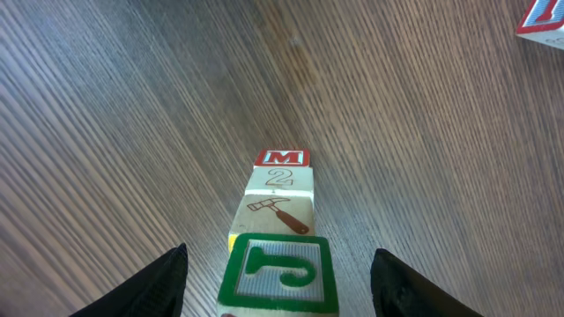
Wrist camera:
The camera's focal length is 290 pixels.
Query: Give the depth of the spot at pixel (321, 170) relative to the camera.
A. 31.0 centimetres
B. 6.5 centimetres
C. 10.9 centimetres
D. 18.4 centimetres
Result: D. 18.4 centimetres
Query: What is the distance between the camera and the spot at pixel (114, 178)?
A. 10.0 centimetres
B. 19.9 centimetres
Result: B. 19.9 centimetres
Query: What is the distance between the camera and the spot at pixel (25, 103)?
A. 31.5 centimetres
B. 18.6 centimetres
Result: B. 18.6 centimetres
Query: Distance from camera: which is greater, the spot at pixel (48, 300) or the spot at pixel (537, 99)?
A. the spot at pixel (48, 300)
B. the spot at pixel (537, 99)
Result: A. the spot at pixel (48, 300)
